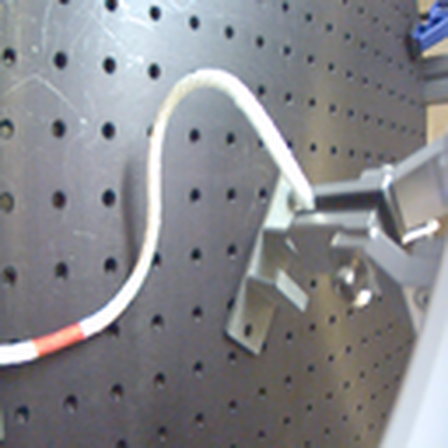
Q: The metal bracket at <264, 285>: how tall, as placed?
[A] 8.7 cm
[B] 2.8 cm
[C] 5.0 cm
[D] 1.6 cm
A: [B]
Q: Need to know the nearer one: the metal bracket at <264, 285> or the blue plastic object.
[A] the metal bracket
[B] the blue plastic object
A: [A]
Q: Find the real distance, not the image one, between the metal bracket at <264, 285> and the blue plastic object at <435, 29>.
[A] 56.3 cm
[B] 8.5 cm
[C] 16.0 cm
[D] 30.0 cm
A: [D]
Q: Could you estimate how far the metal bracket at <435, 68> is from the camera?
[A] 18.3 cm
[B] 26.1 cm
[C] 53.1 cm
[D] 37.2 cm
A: [D]
